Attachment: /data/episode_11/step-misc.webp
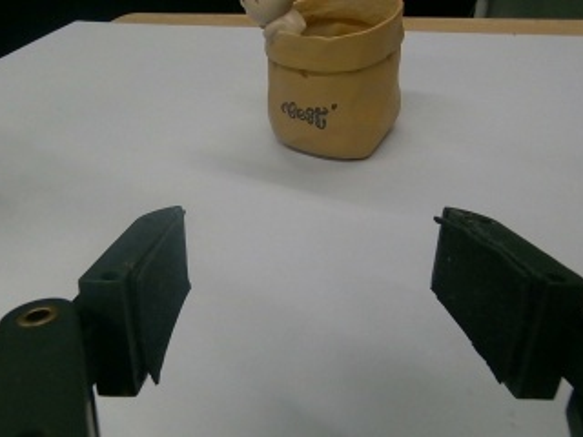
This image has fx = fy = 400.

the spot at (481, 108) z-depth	27 centimeters
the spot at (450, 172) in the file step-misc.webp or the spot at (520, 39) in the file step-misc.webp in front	the spot at (450, 172) in the file step-misc.webp
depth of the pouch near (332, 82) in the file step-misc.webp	21 centimeters
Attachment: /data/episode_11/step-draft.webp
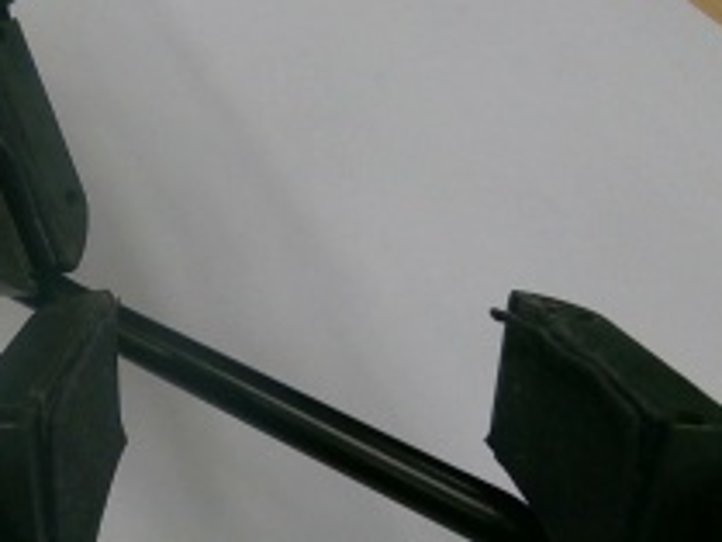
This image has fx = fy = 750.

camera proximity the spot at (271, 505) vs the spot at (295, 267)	the spot at (271, 505)
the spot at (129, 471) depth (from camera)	19 centimeters
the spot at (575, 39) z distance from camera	39 centimeters
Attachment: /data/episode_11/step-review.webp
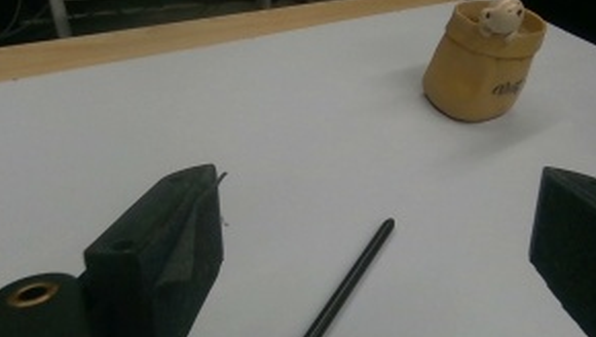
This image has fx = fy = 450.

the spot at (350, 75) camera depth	41 centimeters
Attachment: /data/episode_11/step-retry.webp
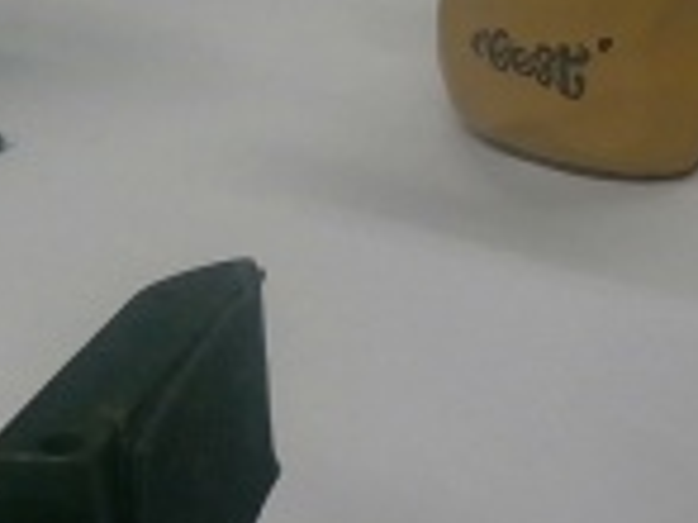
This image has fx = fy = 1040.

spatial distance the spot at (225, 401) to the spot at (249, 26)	28 centimeters
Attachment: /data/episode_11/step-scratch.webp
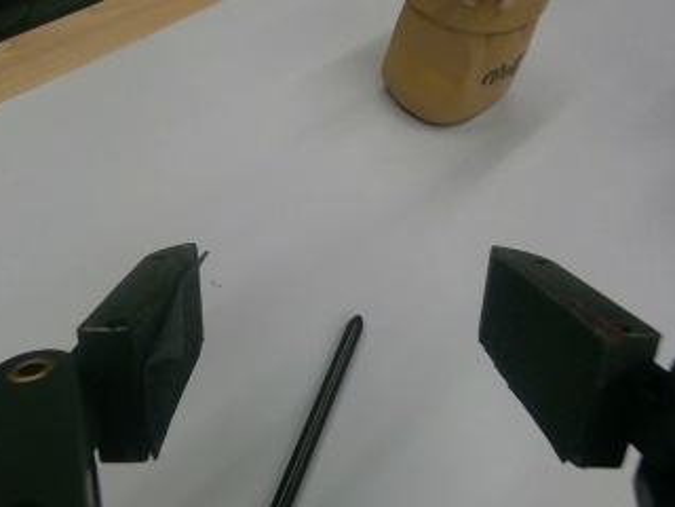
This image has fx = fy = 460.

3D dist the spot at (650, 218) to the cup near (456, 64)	13 centimeters
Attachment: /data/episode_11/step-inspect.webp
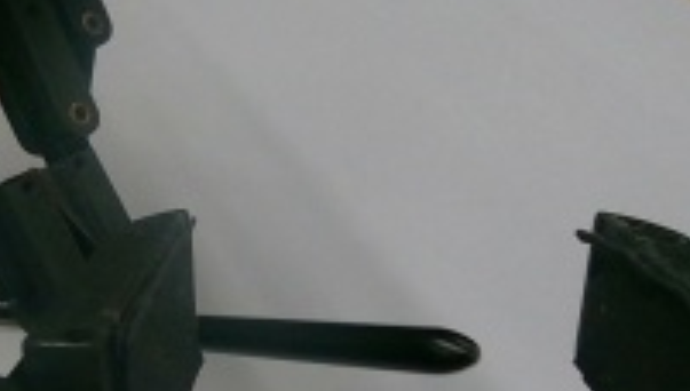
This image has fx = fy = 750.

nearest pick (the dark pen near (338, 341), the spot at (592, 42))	the dark pen near (338, 341)
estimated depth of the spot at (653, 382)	8 centimeters
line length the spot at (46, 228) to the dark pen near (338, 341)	7 centimeters
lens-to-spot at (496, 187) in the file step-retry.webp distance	26 centimeters
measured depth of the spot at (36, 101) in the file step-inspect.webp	16 centimeters
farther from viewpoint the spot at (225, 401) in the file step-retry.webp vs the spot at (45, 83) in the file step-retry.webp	the spot at (45, 83) in the file step-retry.webp
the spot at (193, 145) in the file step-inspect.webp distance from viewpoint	33 centimeters
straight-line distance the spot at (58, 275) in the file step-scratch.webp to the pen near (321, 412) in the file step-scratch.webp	14 centimeters
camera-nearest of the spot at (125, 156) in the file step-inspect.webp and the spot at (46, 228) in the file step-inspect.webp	the spot at (46, 228) in the file step-inspect.webp
